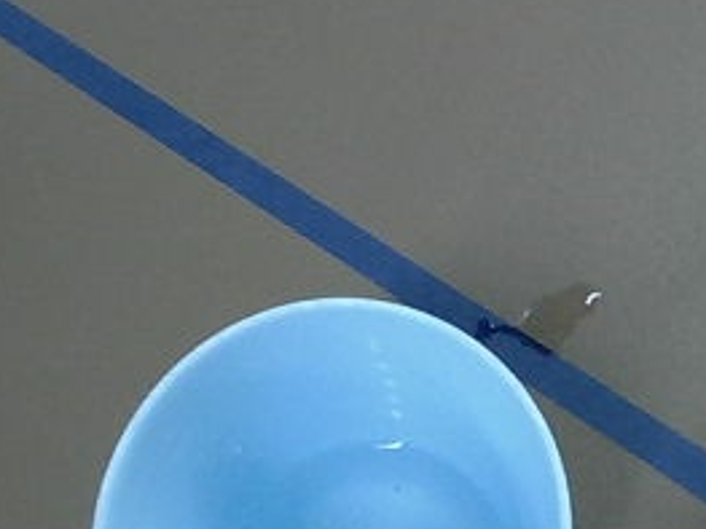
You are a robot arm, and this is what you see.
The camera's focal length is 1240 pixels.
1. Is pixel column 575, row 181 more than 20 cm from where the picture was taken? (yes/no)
Yes
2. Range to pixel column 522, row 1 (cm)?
The depth is 33.3 cm.
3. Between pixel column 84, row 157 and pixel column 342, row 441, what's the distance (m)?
About 0.118 m apart.
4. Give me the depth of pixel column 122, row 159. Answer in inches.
13.0 in.
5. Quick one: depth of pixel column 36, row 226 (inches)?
Close to 12.8 in.
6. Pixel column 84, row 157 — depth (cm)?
Its depth is about 33.2 cm.
